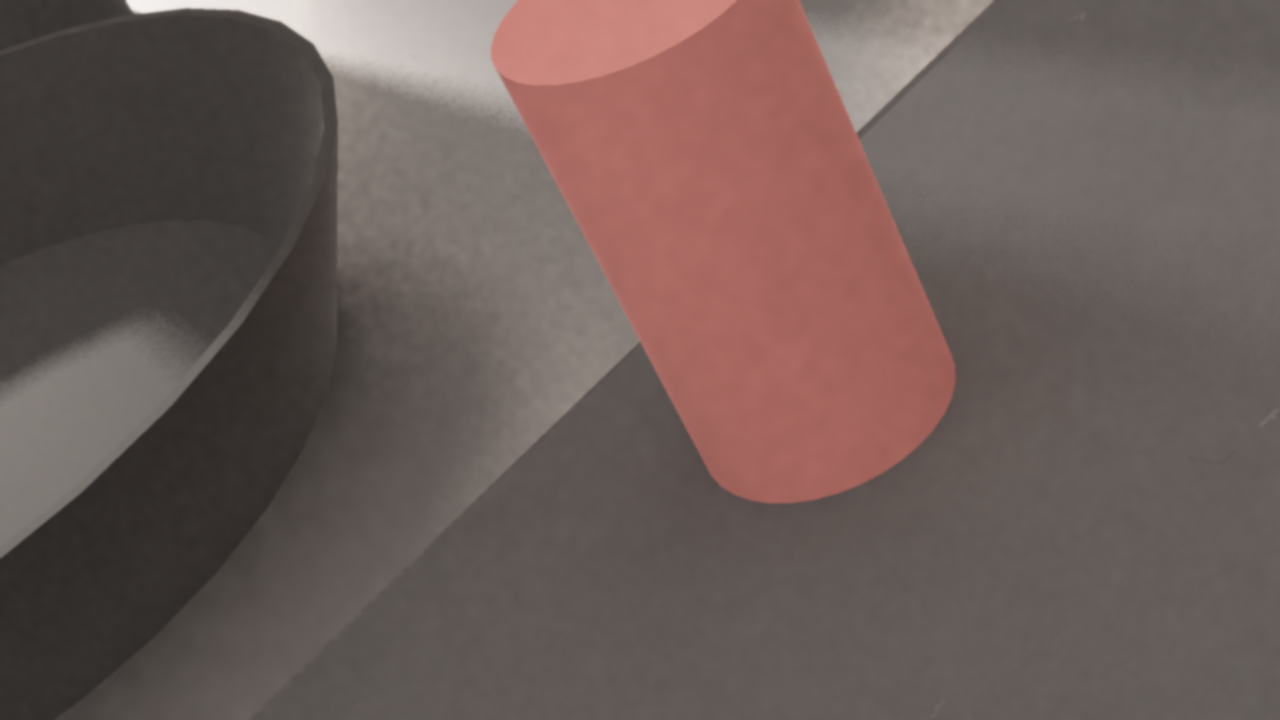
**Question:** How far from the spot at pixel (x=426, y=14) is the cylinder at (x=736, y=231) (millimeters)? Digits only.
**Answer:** 261

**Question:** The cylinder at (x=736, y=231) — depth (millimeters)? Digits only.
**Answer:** 321

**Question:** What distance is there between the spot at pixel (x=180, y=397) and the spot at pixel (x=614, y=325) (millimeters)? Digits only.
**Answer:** 87

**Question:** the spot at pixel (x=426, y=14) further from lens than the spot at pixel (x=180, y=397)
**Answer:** Yes

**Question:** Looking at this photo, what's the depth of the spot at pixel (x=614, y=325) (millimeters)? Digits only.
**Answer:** 413

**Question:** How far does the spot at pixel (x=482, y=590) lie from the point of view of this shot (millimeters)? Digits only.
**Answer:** 368

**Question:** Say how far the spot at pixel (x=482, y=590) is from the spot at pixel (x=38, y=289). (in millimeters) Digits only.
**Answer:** 200

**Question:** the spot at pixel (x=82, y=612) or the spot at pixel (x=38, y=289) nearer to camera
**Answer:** spot at pixel (x=82, y=612)

